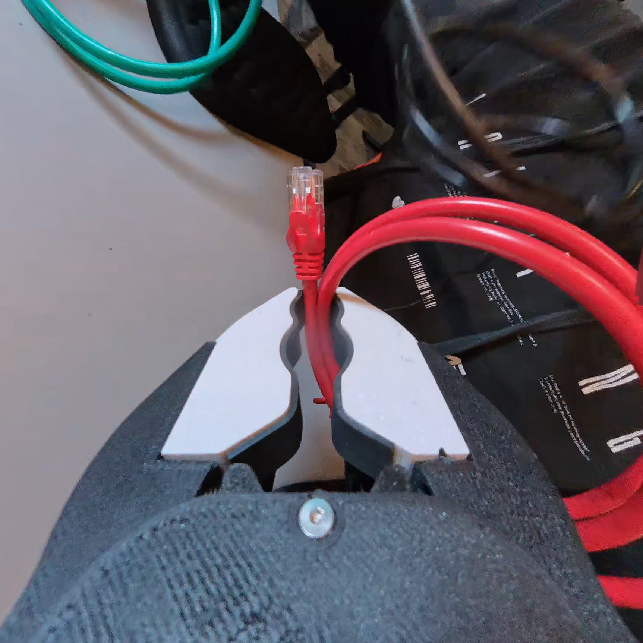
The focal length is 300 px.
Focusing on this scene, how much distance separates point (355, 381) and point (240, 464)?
0.113 feet

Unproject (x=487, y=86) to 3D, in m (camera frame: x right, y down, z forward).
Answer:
(0.144, -0.204, 0.256)

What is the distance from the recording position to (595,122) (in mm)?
222

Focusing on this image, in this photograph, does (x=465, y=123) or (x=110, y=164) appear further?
(x=465, y=123)

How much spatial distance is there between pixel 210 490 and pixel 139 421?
0.02m

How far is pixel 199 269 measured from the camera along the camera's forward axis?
0.17 m

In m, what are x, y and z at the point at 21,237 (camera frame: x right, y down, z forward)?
(-0.120, -0.034, 0.118)

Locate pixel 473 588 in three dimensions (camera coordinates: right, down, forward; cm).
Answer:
(2.2, 3.8, 4.4)

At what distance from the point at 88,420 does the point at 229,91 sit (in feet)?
0.71

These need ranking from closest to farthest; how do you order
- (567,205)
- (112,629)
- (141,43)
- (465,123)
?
(112,629) → (141,43) → (567,205) → (465,123)

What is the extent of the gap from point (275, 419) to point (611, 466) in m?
0.24

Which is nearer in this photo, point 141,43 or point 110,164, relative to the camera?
point 110,164

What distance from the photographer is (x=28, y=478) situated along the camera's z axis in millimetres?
107

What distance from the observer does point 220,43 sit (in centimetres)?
19.2

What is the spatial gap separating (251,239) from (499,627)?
21.0cm

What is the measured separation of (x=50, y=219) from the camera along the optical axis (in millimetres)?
126

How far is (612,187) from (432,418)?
25.5cm

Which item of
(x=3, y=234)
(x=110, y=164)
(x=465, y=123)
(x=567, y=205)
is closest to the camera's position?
(x=3, y=234)

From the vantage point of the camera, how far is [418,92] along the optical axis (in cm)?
28.4

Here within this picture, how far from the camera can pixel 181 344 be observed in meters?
0.16

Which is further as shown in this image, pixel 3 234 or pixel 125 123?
pixel 125 123

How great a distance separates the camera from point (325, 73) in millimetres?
1030

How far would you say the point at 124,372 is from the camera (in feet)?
0.45
